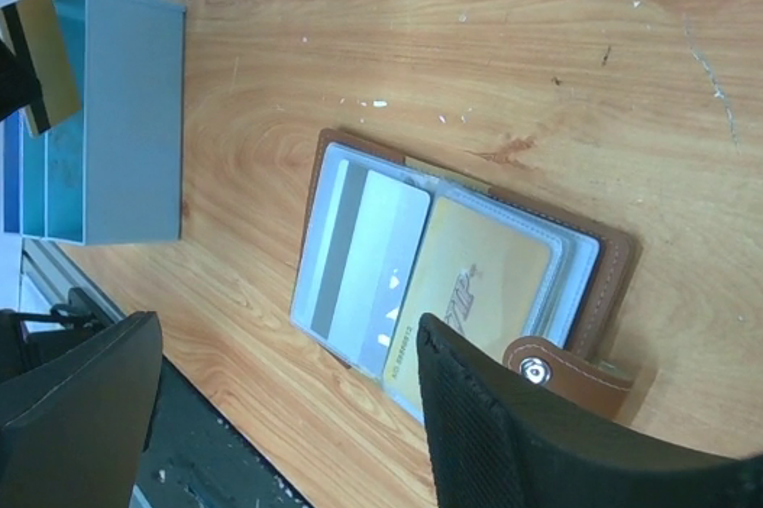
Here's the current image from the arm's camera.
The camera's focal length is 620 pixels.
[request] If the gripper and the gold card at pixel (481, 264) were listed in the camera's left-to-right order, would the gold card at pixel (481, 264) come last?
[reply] yes
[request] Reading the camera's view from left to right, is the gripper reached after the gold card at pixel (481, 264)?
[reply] no
